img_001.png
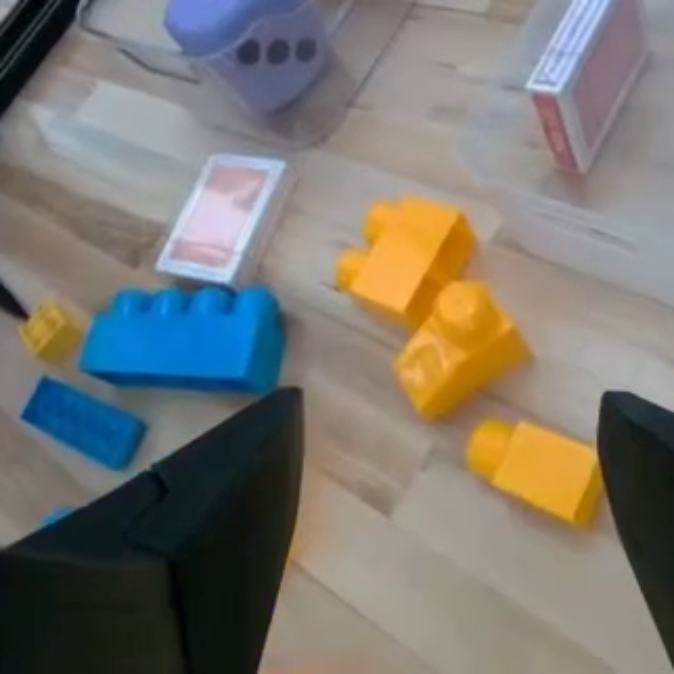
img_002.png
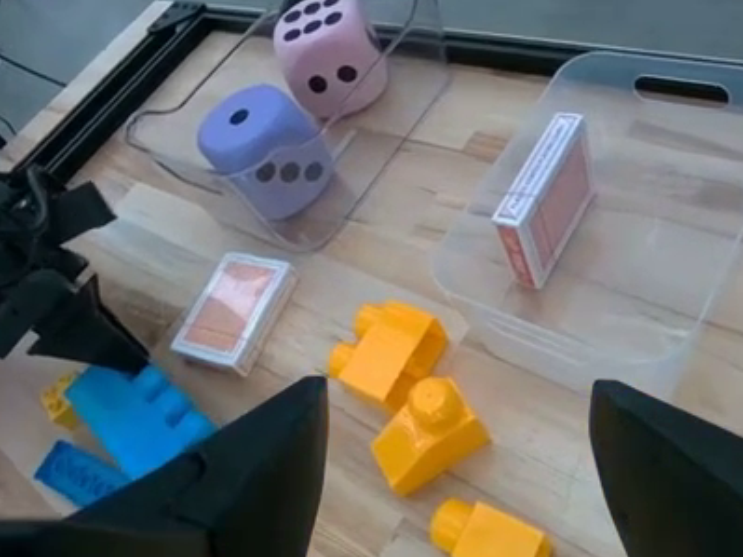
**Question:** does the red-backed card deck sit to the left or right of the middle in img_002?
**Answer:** Right

